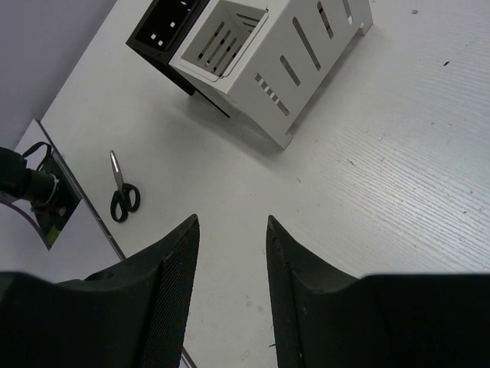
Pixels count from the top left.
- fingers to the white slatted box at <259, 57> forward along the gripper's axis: 183 millimeters
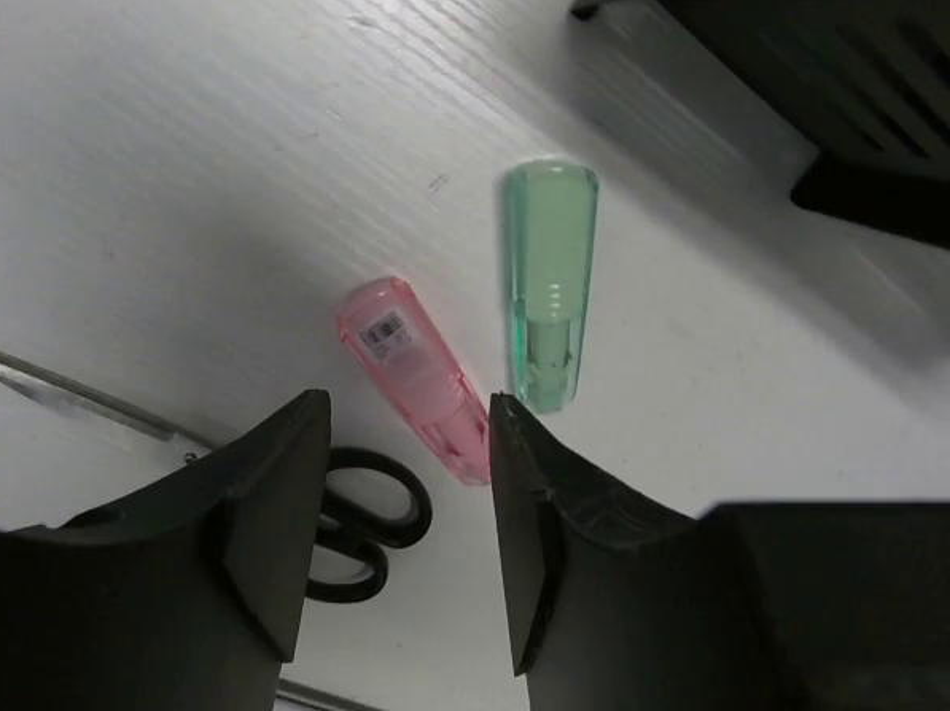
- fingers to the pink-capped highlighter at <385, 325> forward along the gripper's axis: 42 millimeters
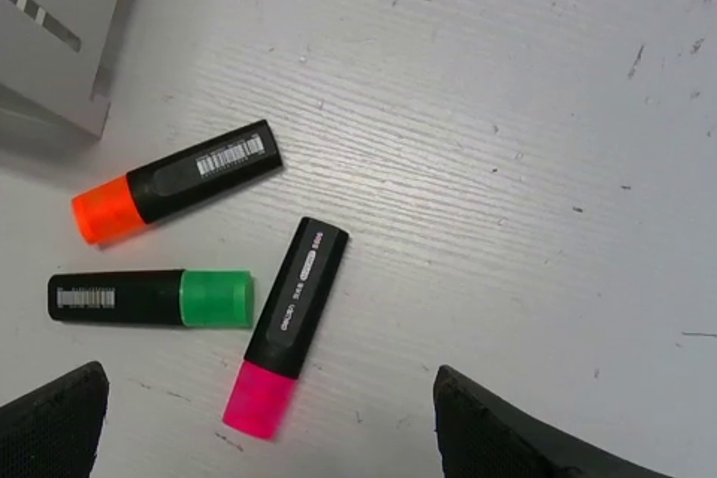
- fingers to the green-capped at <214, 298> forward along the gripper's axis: 97 millimeters
